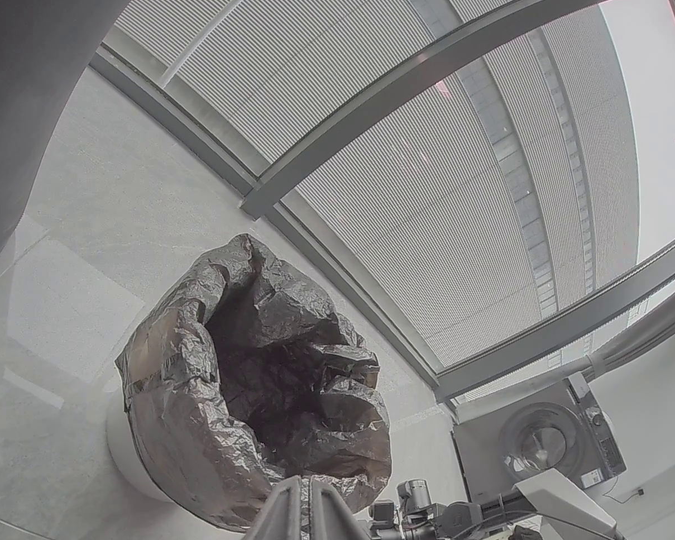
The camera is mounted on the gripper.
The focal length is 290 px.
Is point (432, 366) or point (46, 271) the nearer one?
point (46, 271)
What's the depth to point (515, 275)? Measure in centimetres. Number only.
114.9
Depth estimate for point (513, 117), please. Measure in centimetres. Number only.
79.6
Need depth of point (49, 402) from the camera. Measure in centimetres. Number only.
18.3
